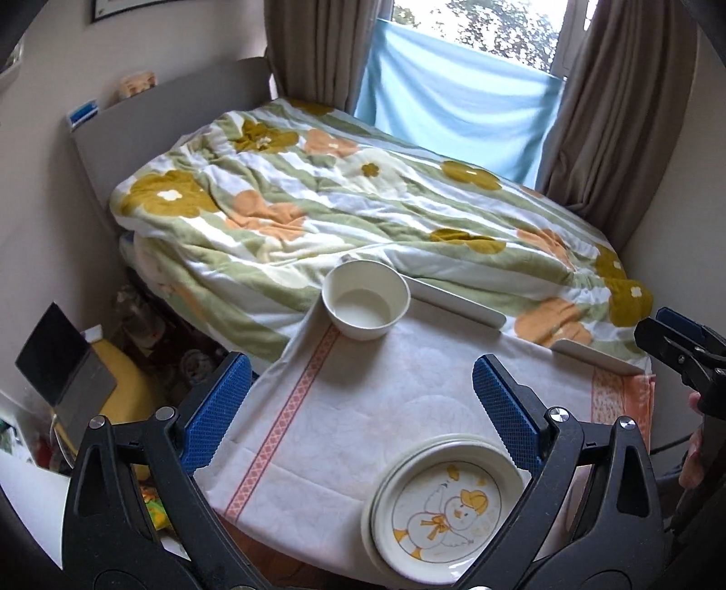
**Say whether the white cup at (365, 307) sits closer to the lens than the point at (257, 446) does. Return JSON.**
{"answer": false}

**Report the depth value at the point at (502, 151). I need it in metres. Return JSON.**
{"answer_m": 1.225}

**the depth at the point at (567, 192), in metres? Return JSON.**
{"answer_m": 1.080}

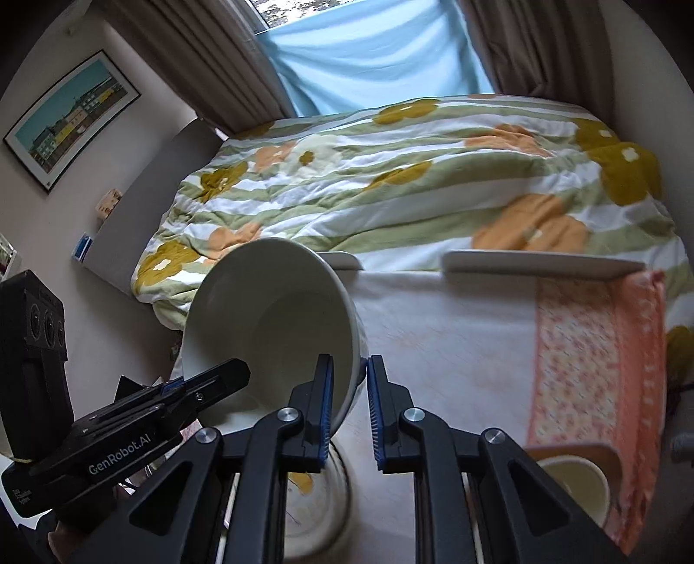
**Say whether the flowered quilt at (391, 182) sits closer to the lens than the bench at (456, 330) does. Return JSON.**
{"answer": false}

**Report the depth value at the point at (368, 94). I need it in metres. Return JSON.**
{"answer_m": 1.081}

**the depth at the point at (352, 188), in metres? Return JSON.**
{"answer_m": 0.713}

